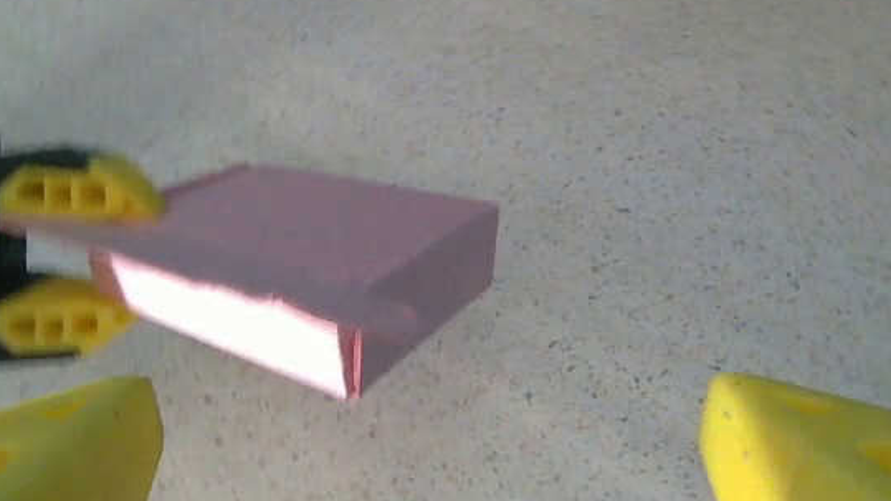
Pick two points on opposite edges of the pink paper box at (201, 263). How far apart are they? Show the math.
Actual size ≈ 16.5 cm
Edge pixels: (57, 238), (461, 308)
Size in the image = sqrt((461 - 57)^2 + (308 - 238)^2) = 410 px
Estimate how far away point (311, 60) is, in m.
0.496
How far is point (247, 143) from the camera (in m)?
0.462
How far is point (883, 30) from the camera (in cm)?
45.0
